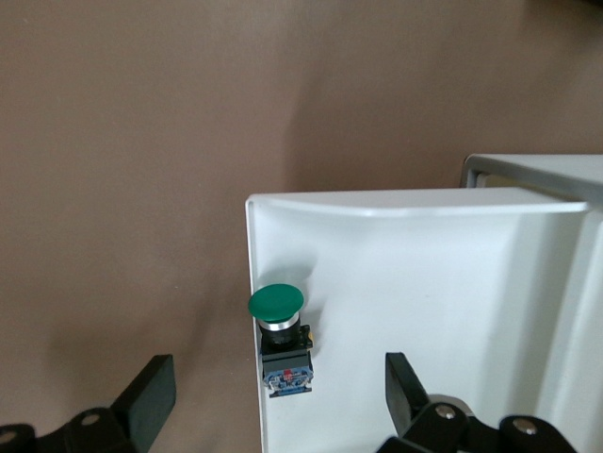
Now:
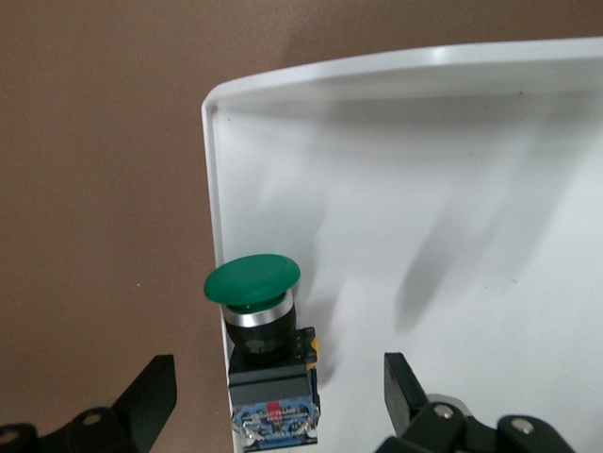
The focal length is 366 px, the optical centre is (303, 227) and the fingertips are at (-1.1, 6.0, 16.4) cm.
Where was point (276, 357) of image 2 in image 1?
[289, 345]
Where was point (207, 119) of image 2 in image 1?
[248, 208]
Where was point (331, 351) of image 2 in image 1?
[319, 337]
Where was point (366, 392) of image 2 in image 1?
[340, 360]
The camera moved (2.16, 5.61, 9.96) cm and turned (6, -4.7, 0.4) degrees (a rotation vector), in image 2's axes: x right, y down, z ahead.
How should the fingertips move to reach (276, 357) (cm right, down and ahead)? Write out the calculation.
Match in image 1: (289, 345)
Lens distortion: small
With the camera's turn undone = (289, 345) rotated by (-6, 4.7, -0.4) degrees = (320, 389)
Disparity in x = 320 − 276 = 44 px
Pixels from centre = 320 − 303 = 17 px
Depth = (focal length × move right − pixels from centre × move ahead) ÷ disparity = (366 × 2.16 − 17 × 9.96) ÷ 44 = (790.56 − 169.32) ÷ 44 = 621.24 ÷ 44 = 14.1 cm
Right of the camera = (x − centre x) × depth ÷ focal length = (276 − 303) × 14.1 ÷ 366 = -1.0 cm
Down from the camera = (y − centre y) × depth ÷ focal length = (357 − 227) × 14.1 ÷ 366 = 5.0 cm
From the fingertips = (right, down, depth) − fingertips = (-1.0, 5.0, 14.1) − (-1.1, 6.0, 16.4) = (0.1, -1.0, -2.3) cm
Is that point where the fingertips would close? maybe
